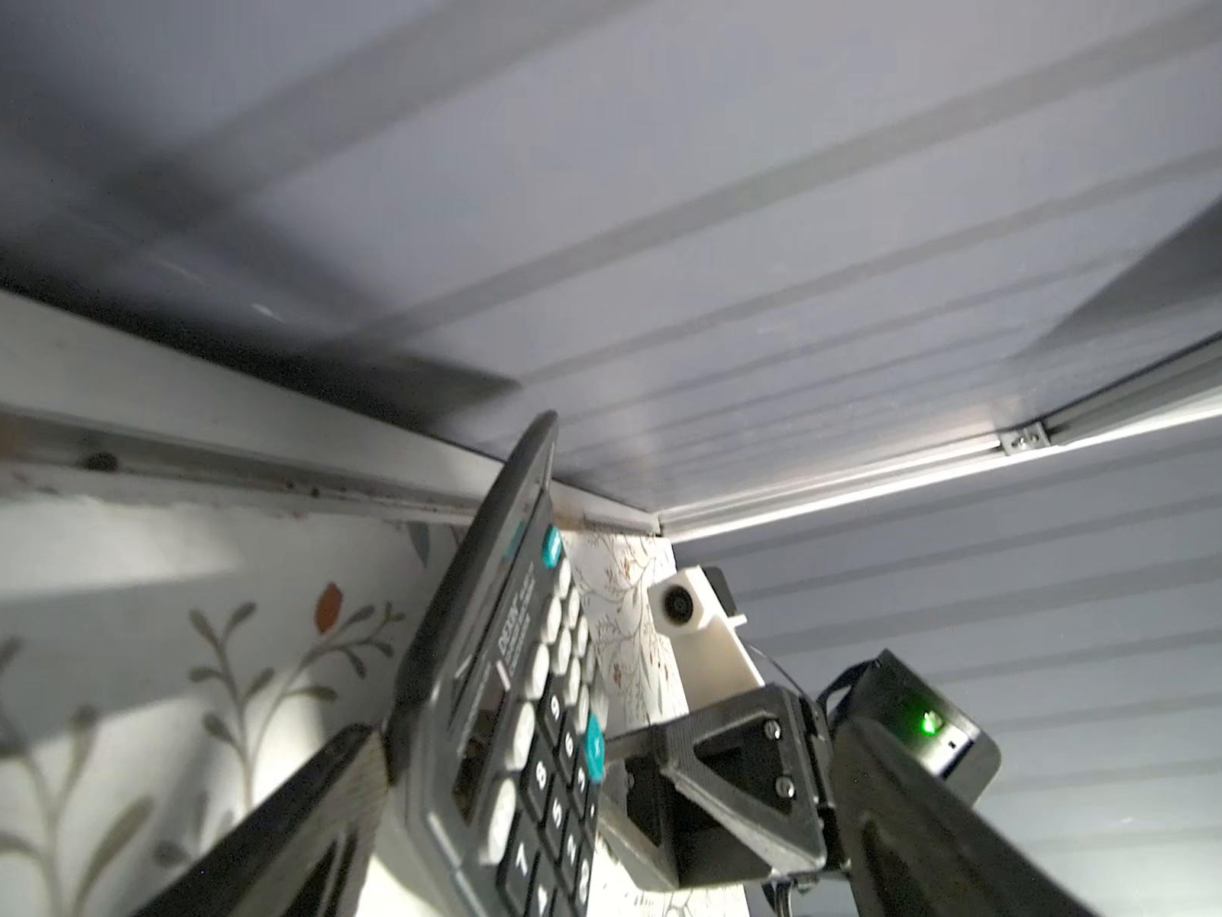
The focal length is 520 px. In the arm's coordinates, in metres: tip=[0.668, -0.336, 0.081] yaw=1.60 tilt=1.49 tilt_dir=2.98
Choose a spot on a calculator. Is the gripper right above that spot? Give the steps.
Calculator: pixel (505, 699)
Where the gripper would land: (459, 777)
Offset right in the image ≈ 0.013 m
Offset up in the image ≈ 0.021 m
Image right, in the arm's axes = (cos(yaw), sin(yaw)) = (cos(1.60), sin(1.60)) = (-0.029, 1.000)
Image up, in the arm's axes = (-sin(yaw), cos(yaw)) = (-1.000, -0.029)
Move = offset right * image right + offset up * image up = 0.013 * (-0.029, 1.000) + 0.021 * (-1.000, -0.029) = (-0.021, 0.012) m
Goal = tip + move = (0.668, -0.336) + (-0.021, 0.012) = (0.647, -0.324) m
Length of the move = sqrt((-0.021)^2 + 0.012^2) = 0.024 m
Lined up (within 0.02 m)? 0.024 >= 0.02, so no
